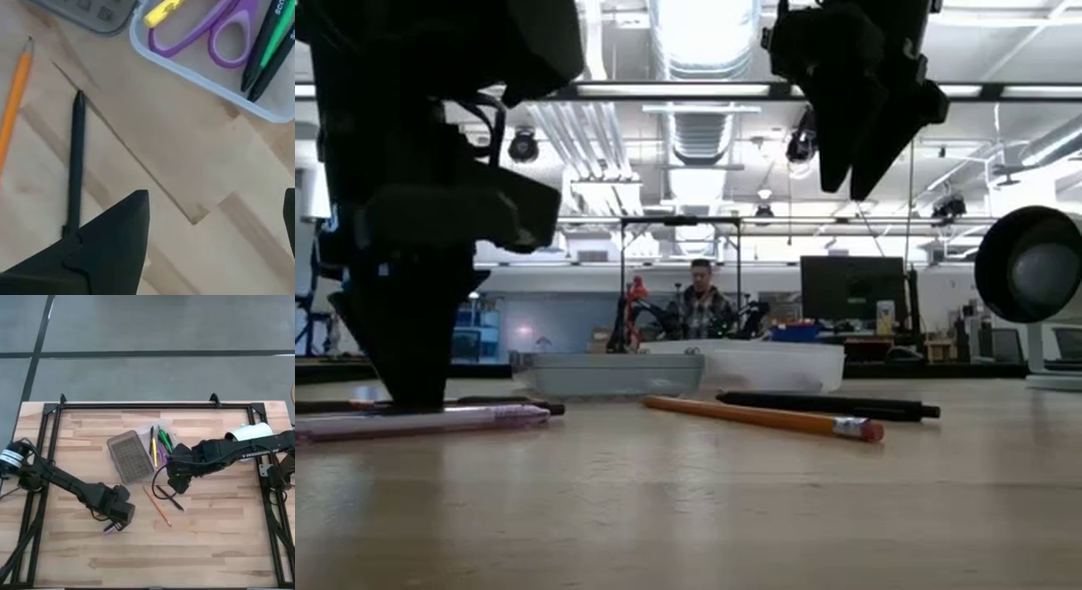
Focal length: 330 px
(1) At what distance from the camera does pixel 47,243 appear?
Solution: 26.3 centimeters or so.
(2) Distance of the dark pencil located at 75,163 from the lens?
Solution: The camera is 25.9 centimeters from the dark pencil located at 75,163.
(3) Is pixel 292,217 farther from the camera than pixel 239,236? Reply YES or NO.
Solution: NO.
(4) What distance is there between the orange pencil located at 0,153 and the dark pencil located at 75,163?
Solution: Just about 5.6 centimeters.
(5) please estimate depth for the orange pencil located at 0,153
Solution: 26.2 centimeters or so.
